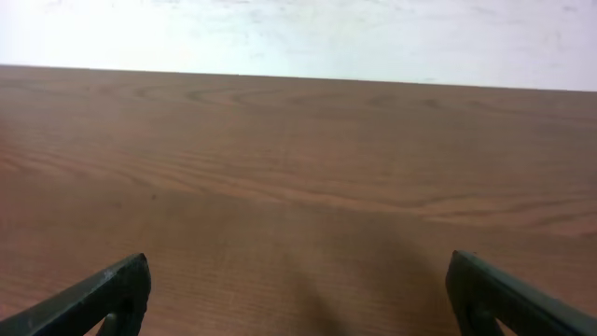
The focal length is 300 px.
What distance separates pixel (212,231) from pixel (185,308)?
[1] 79 mm [2] 18 mm [3] 37 mm [4] 8 mm
[1] 79 mm

please estimate depth for the white wall located at (298,33)
[1] 555 mm [2] 2663 mm [3] 1216 mm
[1] 555 mm

Work out how far pixel (34,270) is from the camera's viewpoint.
[1] 1067 mm [2] 142 mm [3] 278 mm [4] 545 mm
[3] 278 mm

From the camera, how far is pixel (203,191)?
[1] 1238 mm [2] 355 mm [3] 663 mm
[2] 355 mm

What distance separates pixel (212,231) from the camera?
[1] 307 mm [2] 1006 mm [3] 556 mm
[1] 307 mm

